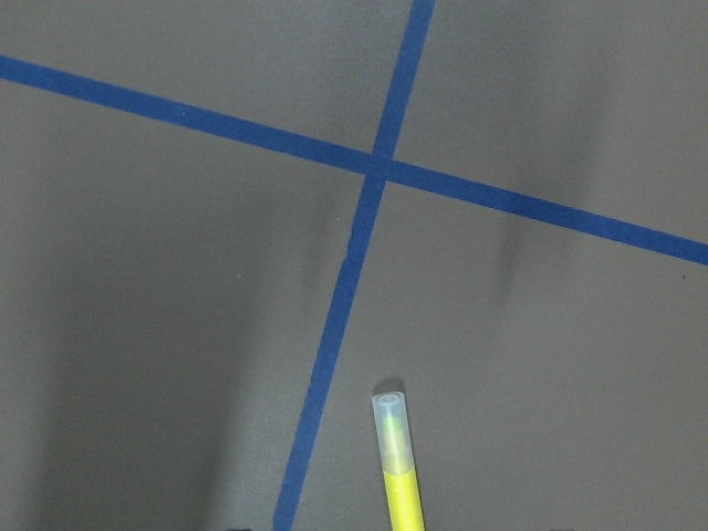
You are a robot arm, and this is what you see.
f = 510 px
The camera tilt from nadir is 7 degrees.
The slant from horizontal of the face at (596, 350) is 0 degrees.
